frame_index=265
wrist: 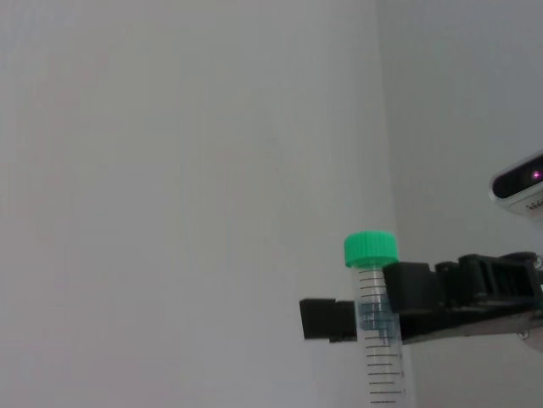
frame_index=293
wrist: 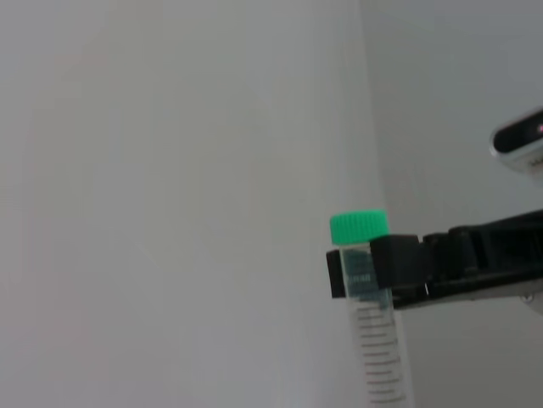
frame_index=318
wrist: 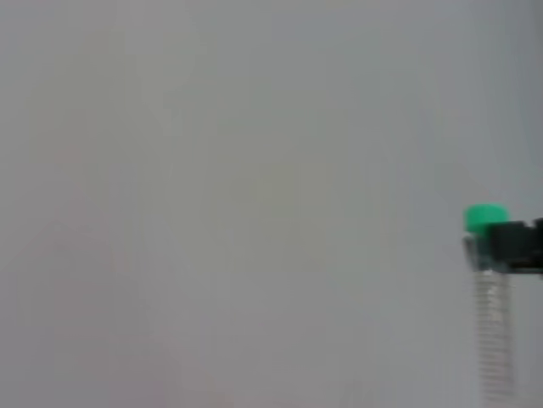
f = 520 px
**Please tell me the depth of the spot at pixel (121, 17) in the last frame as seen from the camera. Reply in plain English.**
321 millimetres, roughly.

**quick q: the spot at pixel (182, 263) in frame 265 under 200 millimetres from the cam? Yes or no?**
no

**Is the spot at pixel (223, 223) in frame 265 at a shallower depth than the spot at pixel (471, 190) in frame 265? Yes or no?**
yes

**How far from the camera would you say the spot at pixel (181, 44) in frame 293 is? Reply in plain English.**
It's roughly 418 millimetres from the lens.

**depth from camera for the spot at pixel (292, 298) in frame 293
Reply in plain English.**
Somewhere near 485 millimetres.

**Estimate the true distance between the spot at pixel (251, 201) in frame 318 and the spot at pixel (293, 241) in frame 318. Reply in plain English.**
Around 43 millimetres.

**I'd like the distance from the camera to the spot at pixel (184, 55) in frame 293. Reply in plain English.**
The camera is 420 millimetres from the spot at pixel (184, 55) in frame 293.

